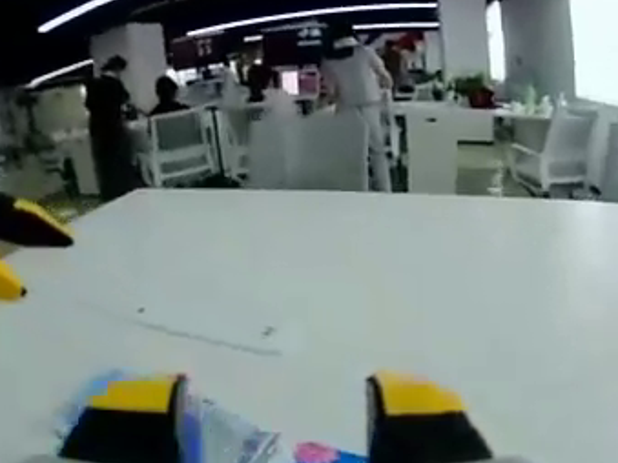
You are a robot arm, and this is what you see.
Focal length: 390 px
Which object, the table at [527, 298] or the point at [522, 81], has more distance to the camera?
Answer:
The point at [522, 81], by depth.
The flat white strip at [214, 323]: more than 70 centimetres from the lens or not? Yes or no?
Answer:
No
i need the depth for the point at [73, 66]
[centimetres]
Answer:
Roughly 489.8 centimetres from the viewpoint.
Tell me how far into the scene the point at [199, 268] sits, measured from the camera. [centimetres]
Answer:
Close to 63.2 centimetres.
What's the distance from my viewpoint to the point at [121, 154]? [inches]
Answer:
133.6 inches.
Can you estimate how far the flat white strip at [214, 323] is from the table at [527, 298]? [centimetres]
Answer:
I get 43.7 centimetres.
